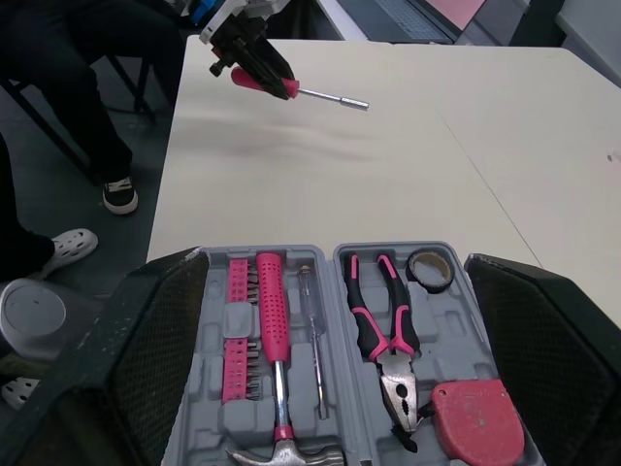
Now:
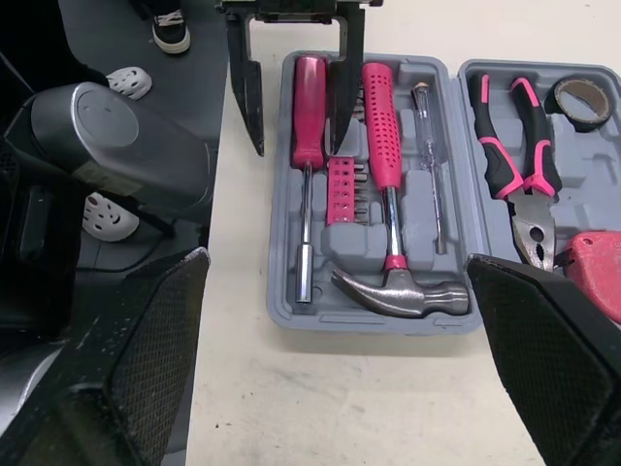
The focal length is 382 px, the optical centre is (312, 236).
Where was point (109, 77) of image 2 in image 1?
[55, 239]
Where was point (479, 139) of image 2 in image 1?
[351, 310]
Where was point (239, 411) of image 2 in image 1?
out of view
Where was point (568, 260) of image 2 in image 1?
[431, 411]
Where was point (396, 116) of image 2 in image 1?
[284, 295]
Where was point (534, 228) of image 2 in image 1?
[399, 385]
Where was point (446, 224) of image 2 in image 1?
[326, 390]
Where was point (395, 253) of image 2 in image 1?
[282, 424]
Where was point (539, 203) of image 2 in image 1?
[403, 361]
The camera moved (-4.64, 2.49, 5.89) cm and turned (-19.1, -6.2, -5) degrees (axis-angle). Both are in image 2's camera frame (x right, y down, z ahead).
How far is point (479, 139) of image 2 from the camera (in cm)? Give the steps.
Same point in image 1: (351, 310)
Lens distortion: small
With the camera's turn undone = (351, 310) rotated by (19.1, 6.2, 5) degrees = (392, 187)
Parallax in x = 392 - 479 = -87 px
Pixels from centre = 392 - 312 = 80 px
Depth = (focal length * move right - pixels from centre * move ahead) / parallax = (382 * (-4.64) - 80 * 5.89) / (-87) = (-1772.48 - 471.2) / (-87) = -2243.68 / (-87) = 25.8 cm
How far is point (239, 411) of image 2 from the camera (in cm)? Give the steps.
Same point in image 1: out of view, so can't triangulate
Depth by eye ~ 20.3 cm
